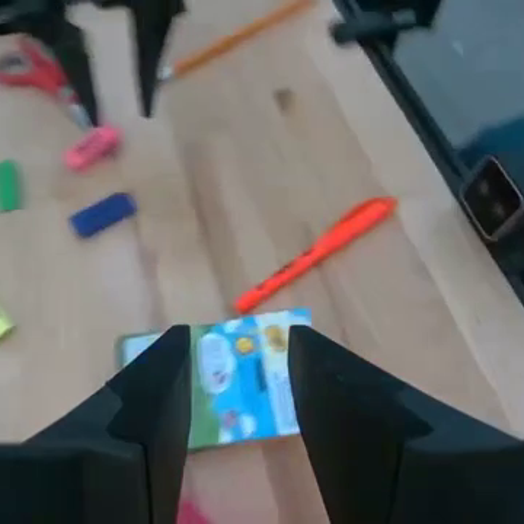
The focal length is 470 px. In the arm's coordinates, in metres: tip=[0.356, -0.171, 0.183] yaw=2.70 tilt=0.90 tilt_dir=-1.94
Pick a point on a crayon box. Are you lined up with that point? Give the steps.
Crayon box: at (229, 379)
Going straight down, the gripper lands at: (248, 469)
Gap right in the image ≈ -0.007 m
Gap up in the image ≈ 0.043 m
Image right, in the arm's axes = (cos(yaw), sin(yaw)) = (cos(2.70), sin(2.70)) = (-0.904, 0.427)
Image up, in the arm's axes = (-sin(yaw), cos(yaw)) = (-0.427, -0.904)
Move = gap right · image right + gap up · image up = -0.007 · (-0.904, 0.427) + 0.043 · (-0.427, -0.904) = (-0.012, -0.042) m
New position = tip + move = (0.356, -0.171) + (-0.012, -0.042) = (0.344, -0.213) m
Distance to move = √((-0.012)² + (-0.042)²) = 0.044 m
Lined up (within 0.02 m)? 0.044 ≥ 0.02, so no
